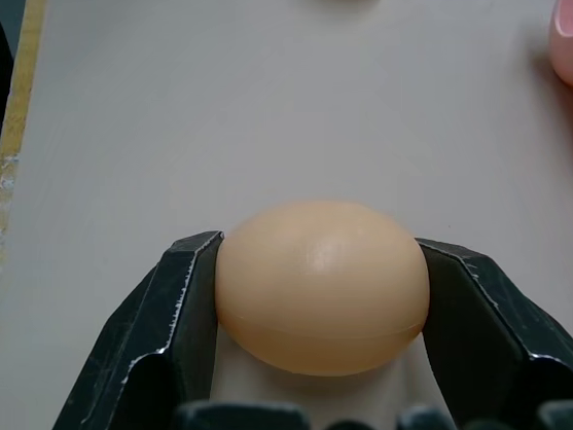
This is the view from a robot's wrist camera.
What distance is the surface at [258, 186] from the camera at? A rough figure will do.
4 inches.
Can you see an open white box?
no
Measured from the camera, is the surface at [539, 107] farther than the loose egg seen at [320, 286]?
yes
